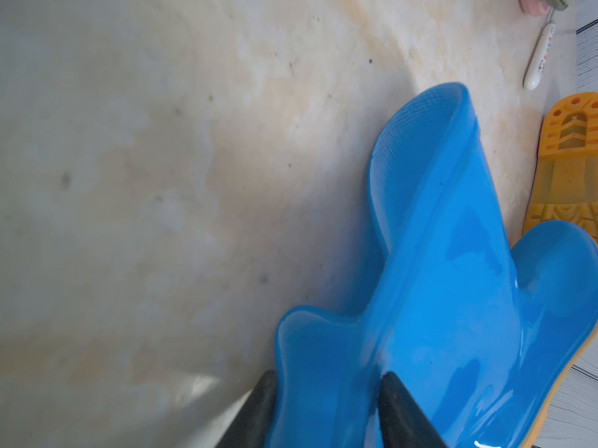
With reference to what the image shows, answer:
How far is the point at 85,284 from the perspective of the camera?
0.205 ft

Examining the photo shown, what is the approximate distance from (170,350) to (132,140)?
0.176 feet

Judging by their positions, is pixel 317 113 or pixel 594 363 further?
pixel 594 363

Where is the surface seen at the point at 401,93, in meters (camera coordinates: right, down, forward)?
(0.052, -0.061, 0.124)

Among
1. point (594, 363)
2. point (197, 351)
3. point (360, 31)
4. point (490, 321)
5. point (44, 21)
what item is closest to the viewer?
point (44, 21)

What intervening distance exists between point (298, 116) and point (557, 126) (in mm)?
376

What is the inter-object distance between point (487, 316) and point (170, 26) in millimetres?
196

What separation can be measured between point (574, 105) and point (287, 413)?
426 mm

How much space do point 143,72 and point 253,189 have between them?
0.04 meters

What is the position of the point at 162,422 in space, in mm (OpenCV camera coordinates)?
(-40, 55, 76)

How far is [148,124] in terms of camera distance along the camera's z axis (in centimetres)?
6.7

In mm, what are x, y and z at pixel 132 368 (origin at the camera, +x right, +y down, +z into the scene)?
(-44, 36, 69)

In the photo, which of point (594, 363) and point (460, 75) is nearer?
point (460, 75)

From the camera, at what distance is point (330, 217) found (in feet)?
0.35

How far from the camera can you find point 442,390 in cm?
13.2

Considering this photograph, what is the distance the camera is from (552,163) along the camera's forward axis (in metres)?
0.29

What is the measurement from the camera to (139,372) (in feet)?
0.23

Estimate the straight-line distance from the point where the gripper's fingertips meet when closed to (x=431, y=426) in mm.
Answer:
41

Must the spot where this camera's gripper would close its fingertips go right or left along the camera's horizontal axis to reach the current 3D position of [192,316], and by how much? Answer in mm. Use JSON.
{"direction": "left", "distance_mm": 40}

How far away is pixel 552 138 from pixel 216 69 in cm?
40.1

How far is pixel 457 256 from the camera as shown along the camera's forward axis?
0.392ft

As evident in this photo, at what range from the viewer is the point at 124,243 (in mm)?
66

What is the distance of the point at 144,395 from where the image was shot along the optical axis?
0.07m

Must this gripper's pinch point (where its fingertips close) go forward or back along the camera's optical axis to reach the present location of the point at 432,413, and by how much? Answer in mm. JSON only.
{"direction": "forward", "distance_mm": 36}

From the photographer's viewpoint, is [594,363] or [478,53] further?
[594,363]

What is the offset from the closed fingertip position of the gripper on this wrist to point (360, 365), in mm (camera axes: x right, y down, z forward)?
(11, -14, -20)

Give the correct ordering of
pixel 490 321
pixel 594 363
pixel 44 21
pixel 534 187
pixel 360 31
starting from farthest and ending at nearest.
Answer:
pixel 594 363 → pixel 534 187 → pixel 490 321 → pixel 360 31 → pixel 44 21
